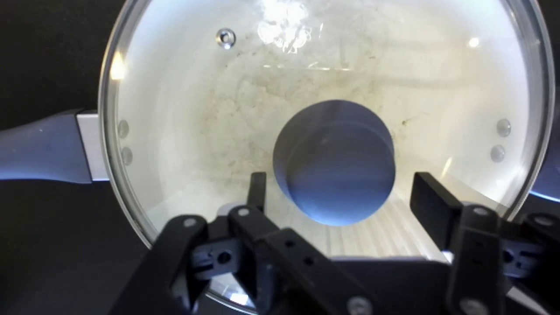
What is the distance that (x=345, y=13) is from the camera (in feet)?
0.784

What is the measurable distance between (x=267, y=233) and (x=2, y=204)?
29.2 cm

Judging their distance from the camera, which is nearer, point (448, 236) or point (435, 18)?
point (448, 236)

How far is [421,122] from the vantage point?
261 mm

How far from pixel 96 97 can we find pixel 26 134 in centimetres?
6.3

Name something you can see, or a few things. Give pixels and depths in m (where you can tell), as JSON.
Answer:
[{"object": "round dark knob", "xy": [339, 174], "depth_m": 0.158}, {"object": "glass lid", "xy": [197, 109]}]

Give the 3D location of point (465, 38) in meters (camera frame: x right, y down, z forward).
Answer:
(0.132, -0.086, 0.231)

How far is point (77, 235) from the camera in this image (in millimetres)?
286

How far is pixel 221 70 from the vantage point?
24.6 cm

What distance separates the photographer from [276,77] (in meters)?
0.251

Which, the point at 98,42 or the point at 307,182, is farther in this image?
the point at 98,42

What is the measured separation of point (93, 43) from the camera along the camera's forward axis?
245mm

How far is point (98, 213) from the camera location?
282 millimetres

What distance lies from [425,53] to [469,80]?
38 millimetres

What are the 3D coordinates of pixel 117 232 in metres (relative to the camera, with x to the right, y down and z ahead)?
(-0.148, 0.067, 0.288)

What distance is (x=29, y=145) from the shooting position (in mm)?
206

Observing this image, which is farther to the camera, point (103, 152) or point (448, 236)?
point (103, 152)

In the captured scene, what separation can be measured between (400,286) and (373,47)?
0.203 meters
